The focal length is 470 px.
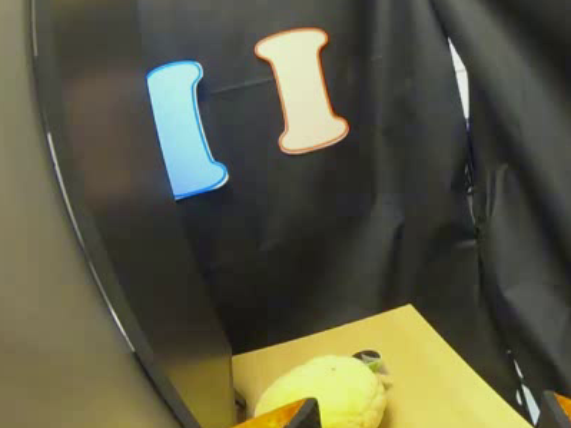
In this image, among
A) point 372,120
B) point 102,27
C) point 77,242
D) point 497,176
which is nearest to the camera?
point 77,242

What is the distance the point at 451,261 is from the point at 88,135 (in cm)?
84.1

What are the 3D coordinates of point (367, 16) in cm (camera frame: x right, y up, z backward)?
(16.6, 53.9, -100.1)

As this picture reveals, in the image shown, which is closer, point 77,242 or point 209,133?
point 77,242

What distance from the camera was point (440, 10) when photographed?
0.876 metres

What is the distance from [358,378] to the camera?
57.0cm

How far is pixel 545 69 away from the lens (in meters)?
0.636

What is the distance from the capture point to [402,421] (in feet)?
1.867

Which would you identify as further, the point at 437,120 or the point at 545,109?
the point at 437,120

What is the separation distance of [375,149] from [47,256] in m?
0.874

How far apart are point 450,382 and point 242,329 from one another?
1.743 ft

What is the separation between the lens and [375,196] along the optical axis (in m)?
1.058

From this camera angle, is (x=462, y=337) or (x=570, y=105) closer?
(x=570, y=105)

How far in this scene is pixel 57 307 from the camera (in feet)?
0.892

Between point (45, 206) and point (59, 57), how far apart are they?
11.9 cm

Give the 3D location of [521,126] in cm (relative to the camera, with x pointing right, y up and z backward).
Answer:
(40.1, 17.7, -70.5)

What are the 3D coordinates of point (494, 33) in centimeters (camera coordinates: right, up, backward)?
(36.7, 39.1, -73.2)

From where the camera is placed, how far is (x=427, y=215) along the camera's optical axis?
0.977 meters

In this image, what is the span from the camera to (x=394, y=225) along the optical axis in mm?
1050

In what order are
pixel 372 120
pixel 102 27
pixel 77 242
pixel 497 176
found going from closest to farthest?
pixel 77 242, pixel 102 27, pixel 497 176, pixel 372 120

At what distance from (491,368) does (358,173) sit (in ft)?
1.967

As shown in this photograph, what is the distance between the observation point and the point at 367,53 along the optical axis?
1013 mm

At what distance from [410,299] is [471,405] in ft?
1.669
